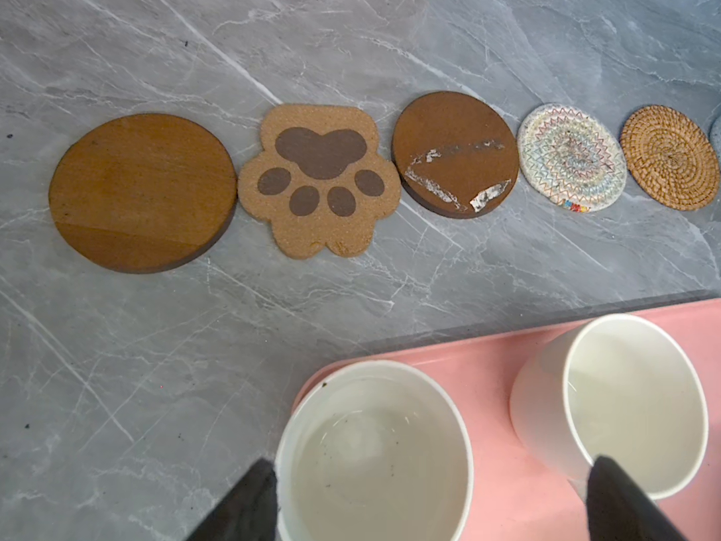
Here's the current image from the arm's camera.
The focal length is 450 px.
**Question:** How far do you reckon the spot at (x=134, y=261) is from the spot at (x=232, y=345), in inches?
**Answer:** 3.1 inches

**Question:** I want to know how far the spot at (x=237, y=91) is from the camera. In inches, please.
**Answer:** 14.5 inches

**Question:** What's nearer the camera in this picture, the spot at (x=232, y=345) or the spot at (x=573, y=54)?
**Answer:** the spot at (x=232, y=345)

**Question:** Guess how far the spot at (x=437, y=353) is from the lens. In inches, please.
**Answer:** 12.2 inches

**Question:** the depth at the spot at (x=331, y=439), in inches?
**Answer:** 11.4 inches

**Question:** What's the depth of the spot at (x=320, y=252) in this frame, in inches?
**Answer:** 13.2 inches

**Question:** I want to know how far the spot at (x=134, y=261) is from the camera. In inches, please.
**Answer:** 12.3 inches

